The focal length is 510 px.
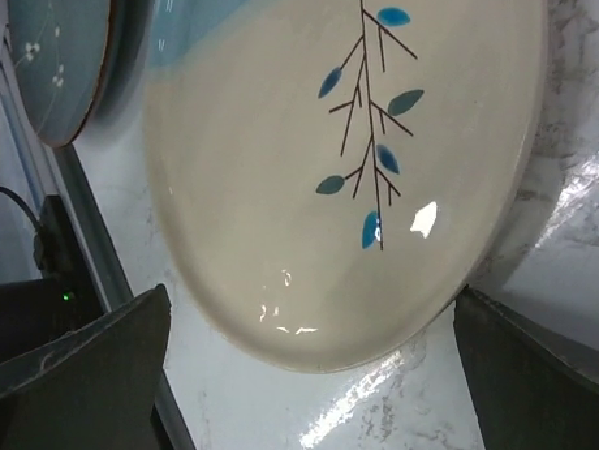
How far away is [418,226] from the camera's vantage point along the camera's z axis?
0.152 meters

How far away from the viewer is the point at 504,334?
10.9 centimetres

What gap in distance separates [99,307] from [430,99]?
0.995 feet

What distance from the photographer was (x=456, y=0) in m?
0.141

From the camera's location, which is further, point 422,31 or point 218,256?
point 218,256

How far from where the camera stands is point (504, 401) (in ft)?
0.359

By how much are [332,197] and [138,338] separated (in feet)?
0.274

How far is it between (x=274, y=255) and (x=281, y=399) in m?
0.066

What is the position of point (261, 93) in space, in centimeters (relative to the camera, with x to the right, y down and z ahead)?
(-1.5, -5.3, 20.8)

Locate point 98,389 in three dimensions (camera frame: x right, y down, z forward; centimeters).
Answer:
(-4.0, 3.2, 10.1)

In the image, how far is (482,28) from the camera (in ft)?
0.442

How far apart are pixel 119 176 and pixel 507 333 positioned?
0.937 ft

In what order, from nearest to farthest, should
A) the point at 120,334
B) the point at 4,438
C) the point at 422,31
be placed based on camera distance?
1. the point at 4,438
2. the point at 120,334
3. the point at 422,31

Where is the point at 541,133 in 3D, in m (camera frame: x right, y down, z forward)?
(0.063, -0.024, 0.131)

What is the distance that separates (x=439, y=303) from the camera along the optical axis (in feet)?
0.477

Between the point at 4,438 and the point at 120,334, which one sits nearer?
the point at 4,438

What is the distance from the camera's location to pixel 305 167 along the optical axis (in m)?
0.189

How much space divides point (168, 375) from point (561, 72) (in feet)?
0.852

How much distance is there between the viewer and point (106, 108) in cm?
34.5

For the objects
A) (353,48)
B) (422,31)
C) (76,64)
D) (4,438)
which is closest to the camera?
(4,438)

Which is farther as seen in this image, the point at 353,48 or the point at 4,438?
the point at 353,48

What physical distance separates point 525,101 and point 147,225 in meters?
0.239

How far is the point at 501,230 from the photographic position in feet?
0.461
